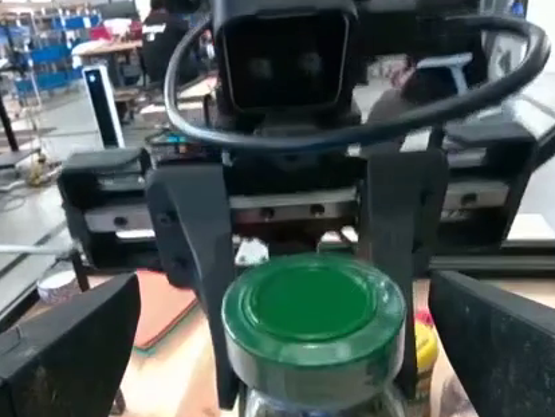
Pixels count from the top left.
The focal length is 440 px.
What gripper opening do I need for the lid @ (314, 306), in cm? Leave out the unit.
4.3
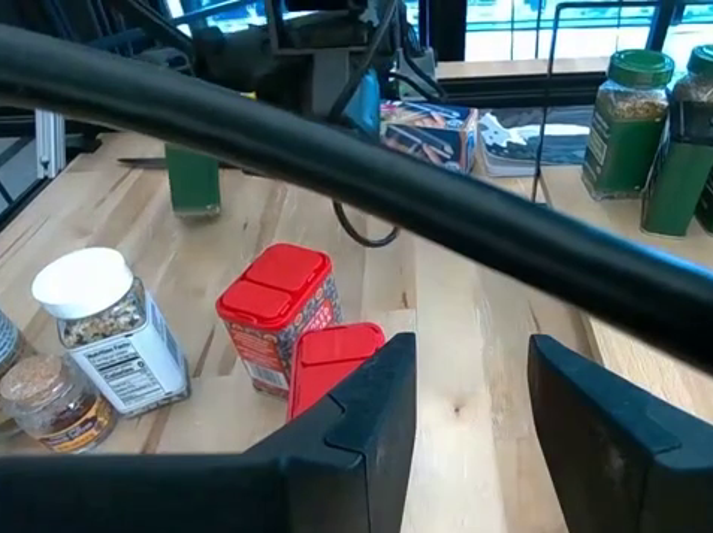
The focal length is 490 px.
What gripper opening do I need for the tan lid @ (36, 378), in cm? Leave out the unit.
3.4
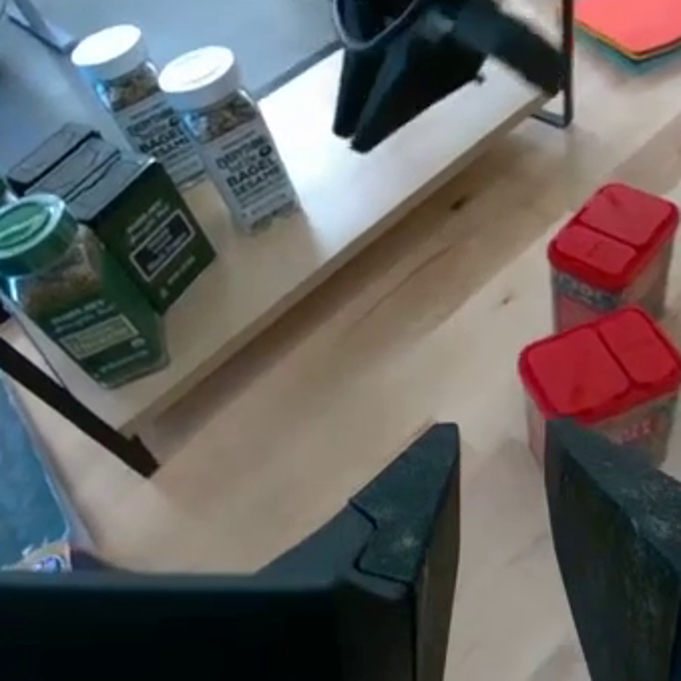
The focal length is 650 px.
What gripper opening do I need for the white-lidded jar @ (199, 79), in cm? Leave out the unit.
4.4
